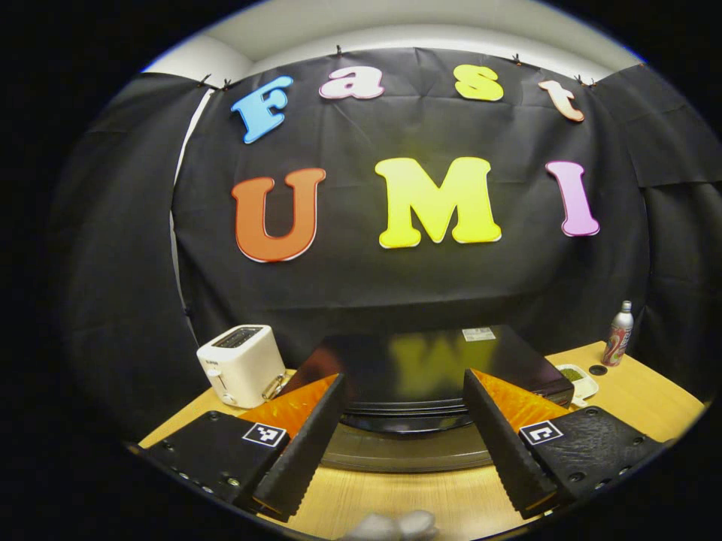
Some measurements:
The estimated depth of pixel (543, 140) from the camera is 50 cm.
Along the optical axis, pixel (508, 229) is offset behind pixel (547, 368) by 36 cm.
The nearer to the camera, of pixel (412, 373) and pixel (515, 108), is pixel (412, 373).
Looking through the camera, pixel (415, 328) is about 56 cm away.
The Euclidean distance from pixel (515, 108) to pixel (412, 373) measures 92 cm.
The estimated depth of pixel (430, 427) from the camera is 15 cm.
